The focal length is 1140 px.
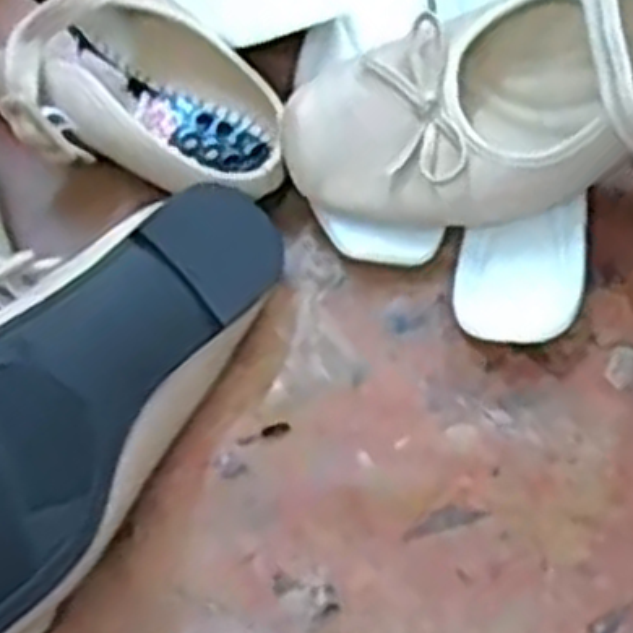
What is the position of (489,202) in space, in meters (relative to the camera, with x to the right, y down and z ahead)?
(0.072, -0.047, 0.479)

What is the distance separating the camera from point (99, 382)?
1.368 feet

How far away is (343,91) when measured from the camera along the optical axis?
1.625 ft

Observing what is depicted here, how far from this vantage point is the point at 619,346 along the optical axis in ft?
1.575

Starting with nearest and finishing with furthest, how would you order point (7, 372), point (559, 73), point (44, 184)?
1. point (7, 372)
2. point (559, 73)
3. point (44, 184)

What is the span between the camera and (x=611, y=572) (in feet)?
1.427

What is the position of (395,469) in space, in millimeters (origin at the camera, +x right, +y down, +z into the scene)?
(32, 62, 460)

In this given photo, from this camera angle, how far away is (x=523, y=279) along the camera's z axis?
1.578 feet

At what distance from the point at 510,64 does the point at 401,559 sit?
0.726 ft

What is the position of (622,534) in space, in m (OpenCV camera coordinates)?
(0.121, 0.086, 0.440)

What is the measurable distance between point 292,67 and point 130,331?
183 mm

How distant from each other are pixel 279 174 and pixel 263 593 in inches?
7.06

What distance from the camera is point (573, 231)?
1.595ft

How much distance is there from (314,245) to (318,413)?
81 mm

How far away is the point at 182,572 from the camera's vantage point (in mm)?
449

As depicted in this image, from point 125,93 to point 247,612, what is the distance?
24.9 centimetres

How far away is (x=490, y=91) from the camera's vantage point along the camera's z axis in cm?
50.7

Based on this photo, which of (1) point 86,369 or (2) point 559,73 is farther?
(2) point 559,73

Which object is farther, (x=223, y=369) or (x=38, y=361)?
(x=223, y=369)

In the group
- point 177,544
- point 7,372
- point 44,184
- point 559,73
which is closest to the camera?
point 7,372

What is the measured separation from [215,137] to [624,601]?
27.4 cm

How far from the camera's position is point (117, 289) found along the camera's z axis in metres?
0.440

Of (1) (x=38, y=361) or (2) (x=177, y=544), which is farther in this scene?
(2) (x=177, y=544)
